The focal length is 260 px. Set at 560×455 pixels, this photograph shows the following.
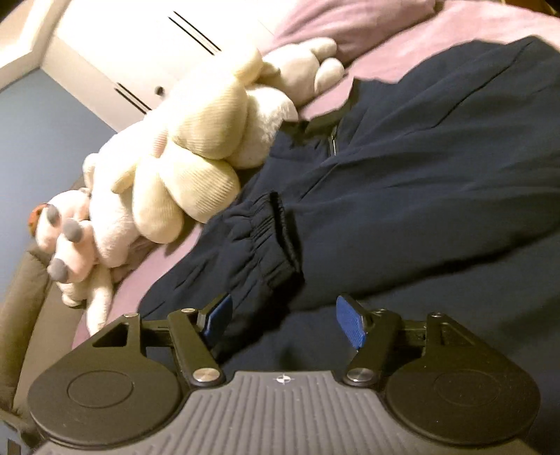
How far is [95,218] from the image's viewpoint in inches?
29.84

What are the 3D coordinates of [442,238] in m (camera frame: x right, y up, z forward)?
(0.094, 0.000, 0.133)

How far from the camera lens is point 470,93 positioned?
0.15m

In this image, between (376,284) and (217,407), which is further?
(376,284)

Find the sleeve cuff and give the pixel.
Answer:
(280, 235)

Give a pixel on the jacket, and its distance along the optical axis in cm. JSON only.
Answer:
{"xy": [438, 175], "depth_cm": 16.0}

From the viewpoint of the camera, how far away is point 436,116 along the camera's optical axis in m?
0.18

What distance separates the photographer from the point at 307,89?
47.8 cm

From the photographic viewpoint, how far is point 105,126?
182.1 centimetres

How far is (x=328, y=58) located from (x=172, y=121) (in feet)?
1.19

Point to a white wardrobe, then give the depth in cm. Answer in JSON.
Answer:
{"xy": [116, 46], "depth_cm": 131.8}

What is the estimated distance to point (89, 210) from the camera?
873 mm

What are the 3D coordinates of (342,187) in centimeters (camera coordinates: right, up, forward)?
(5.1, 4.5, 22.3)

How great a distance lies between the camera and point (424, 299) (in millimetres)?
128

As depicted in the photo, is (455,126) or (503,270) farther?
(455,126)

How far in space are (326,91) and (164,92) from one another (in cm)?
185.5

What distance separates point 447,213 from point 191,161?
1.399 feet

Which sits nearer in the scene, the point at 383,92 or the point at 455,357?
the point at 455,357

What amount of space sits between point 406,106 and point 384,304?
0.19 metres

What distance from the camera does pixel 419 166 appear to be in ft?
0.58
